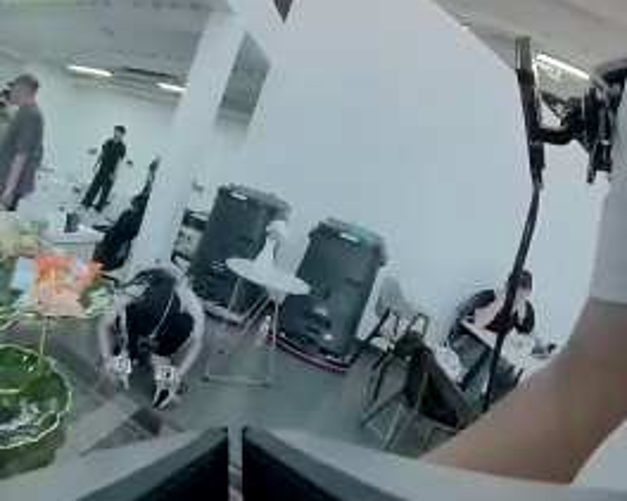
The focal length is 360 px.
Operator: Report the depth value at point <385, 440>. Roughly is fine.
Robot: 7 ft.
Operator: In the actual world, point <207, 98> is how far from point <55, 262>? Roughly is fine.
Robot: 9 ft.
Operator: What's the z-distance of point <502, 224> from the camera? Roughly is fine.
Robot: 10 ft.
Operator: Need depth of point <314, 203> from the camera. Roughly is fine.
Robot: 11 ft.
Operator: How far away does point <333, 112> sit from the point where this was shot? Roughly is fine.
Robot: 11 ft.
Operator: Less than 2.9 ft between the lens and point <55, 262>? Answer yes or no.
Robot: Yes.
Operator: Is point <207, 98> nearer the camera than point <566, 229>, or is it the reverse?
Robot: Point <207, 98>.
